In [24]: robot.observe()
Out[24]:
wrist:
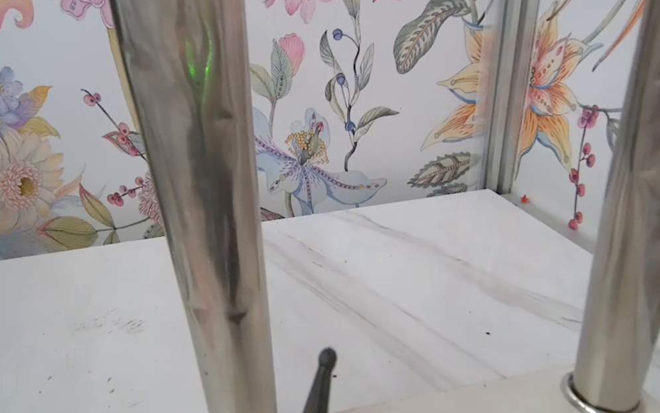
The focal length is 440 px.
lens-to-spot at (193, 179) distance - 11.8 centimetres
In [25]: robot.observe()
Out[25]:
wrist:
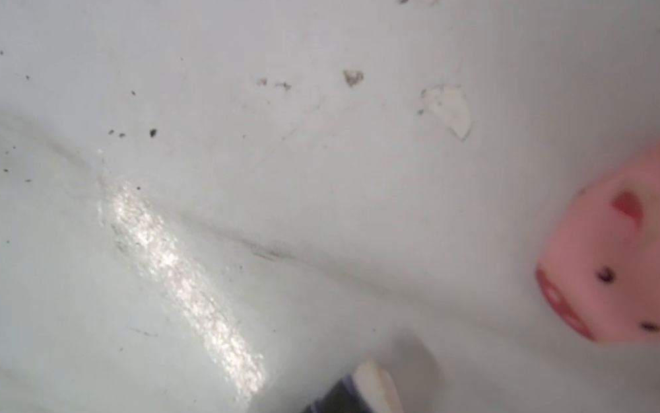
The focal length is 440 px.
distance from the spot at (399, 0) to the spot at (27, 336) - 12.6 centimetres
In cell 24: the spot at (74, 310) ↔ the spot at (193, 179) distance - 36.0 centimetres
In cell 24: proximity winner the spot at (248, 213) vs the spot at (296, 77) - the spot at (248, 213)
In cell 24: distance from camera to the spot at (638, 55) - 16.2 centimetres
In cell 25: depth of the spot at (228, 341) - 10.8 centimetres
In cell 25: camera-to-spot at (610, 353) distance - 10.1 centimetres
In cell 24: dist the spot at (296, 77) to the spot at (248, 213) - 47.0 centimetres
